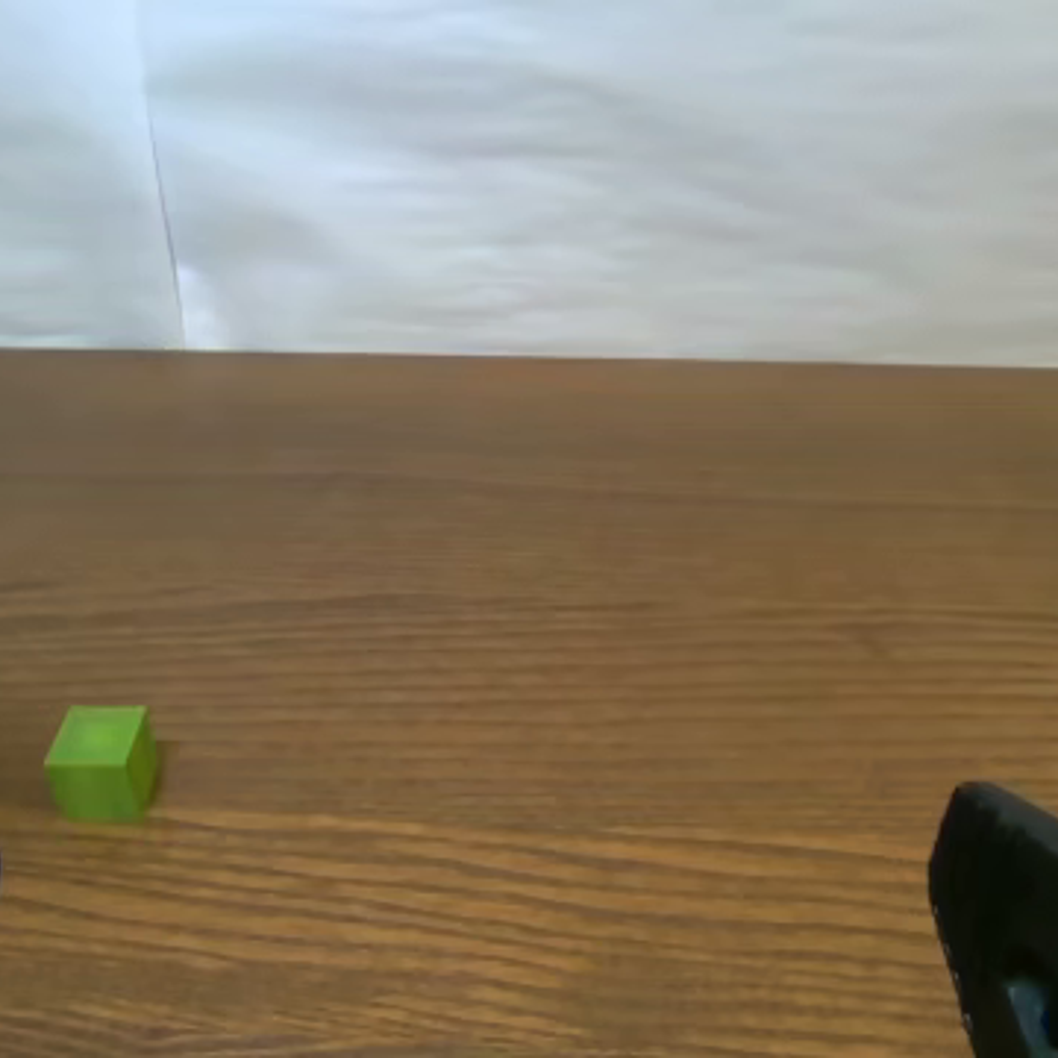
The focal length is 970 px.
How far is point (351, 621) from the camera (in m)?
0.405
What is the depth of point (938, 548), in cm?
44.6
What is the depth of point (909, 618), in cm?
40.2
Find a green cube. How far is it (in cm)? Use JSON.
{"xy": [104, 759], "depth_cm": 30.7}
